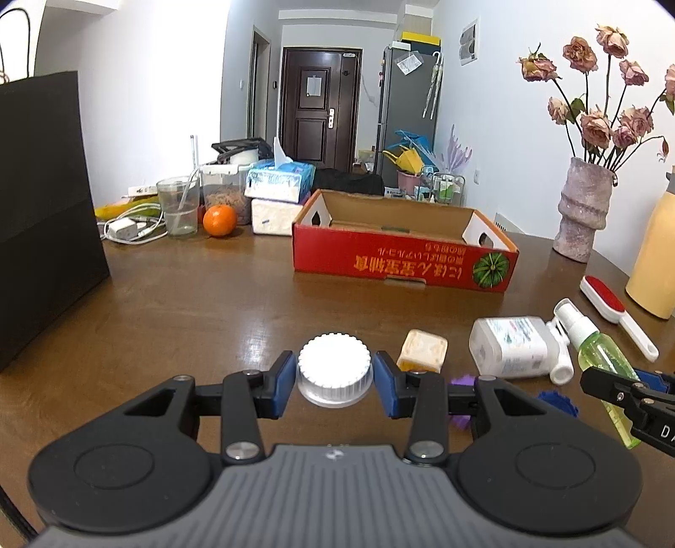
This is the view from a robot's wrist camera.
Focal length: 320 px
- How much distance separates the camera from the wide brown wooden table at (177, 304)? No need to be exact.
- 36 centimeters
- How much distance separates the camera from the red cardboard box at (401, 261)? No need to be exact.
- 43 centimeters
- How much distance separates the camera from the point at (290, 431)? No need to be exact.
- 22 centimeters
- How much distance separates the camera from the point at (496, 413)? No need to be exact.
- 7 centimeters
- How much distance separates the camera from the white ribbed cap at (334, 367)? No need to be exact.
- 15 centimeters
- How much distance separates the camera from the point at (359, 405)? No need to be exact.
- 25 centimeters
